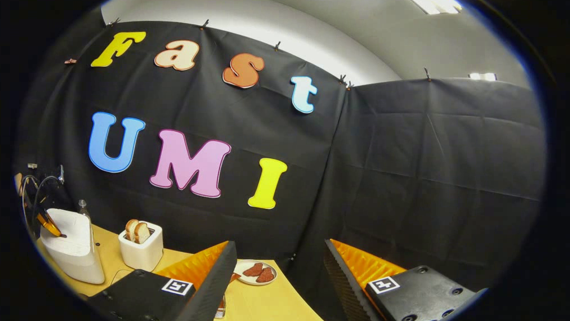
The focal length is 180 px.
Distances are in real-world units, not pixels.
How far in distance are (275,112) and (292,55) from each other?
52.3cm

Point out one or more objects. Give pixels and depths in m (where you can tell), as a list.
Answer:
- plate [256,272]: 0.626 m
- bench [262,315]

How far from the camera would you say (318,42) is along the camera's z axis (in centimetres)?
136.6

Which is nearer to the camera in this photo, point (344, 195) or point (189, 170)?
point (189, 170)

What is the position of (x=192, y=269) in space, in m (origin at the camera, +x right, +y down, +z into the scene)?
(-0.060, 0.081, 0.087)

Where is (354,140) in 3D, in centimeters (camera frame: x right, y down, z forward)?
(41.5, -13.3, 102.1)

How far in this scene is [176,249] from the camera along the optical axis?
0.715m

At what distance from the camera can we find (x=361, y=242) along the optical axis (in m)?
0.767

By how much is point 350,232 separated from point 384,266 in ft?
2.878

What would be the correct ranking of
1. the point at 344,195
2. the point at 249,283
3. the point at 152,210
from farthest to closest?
the point at 344,195, the point at 152,210, the point at 249,283

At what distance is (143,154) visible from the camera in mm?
659

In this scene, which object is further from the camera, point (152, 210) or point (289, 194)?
point (289, 194)

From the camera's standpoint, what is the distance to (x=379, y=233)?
28.13 inches

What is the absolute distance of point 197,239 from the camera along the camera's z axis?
0.771 m

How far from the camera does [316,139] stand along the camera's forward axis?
3.498 feet

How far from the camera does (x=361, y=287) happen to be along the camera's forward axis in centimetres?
6.7

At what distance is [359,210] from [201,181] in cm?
80.5

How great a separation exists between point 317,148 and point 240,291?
92.8 cm
